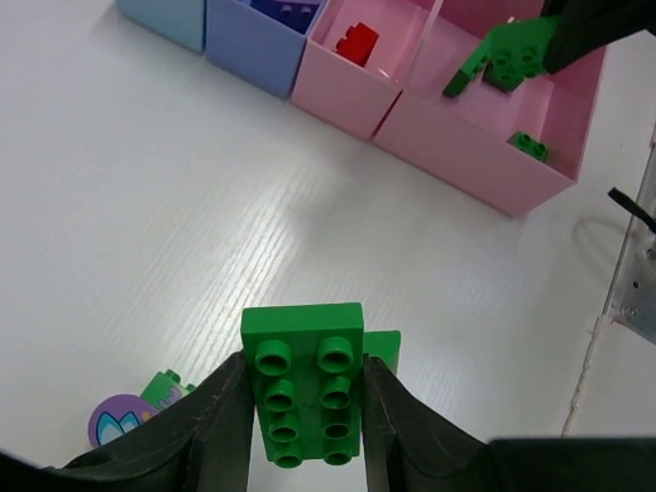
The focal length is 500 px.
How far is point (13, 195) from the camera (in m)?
0.332
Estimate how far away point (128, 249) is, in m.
0.344
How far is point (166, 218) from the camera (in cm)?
35.6
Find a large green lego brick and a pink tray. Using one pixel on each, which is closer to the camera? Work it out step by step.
Large green lego brick: at (302, 348), depth ≈ 12.8 cm
Pink tray: at (454, 138), depth ≈ 37.2 cm
Compare the depths: 12.8 < 37.2
Closer: large green lego brick
